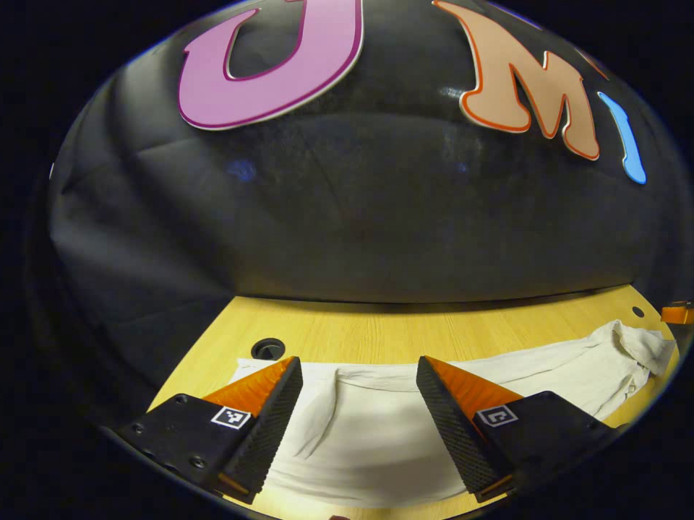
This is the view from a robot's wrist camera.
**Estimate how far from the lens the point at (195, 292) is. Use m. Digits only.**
0.384

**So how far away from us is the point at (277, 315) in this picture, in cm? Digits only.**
35.6

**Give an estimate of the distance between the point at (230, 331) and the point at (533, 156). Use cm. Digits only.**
51.5

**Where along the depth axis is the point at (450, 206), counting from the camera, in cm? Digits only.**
24.7

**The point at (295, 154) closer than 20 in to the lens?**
yes

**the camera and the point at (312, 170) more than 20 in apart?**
no

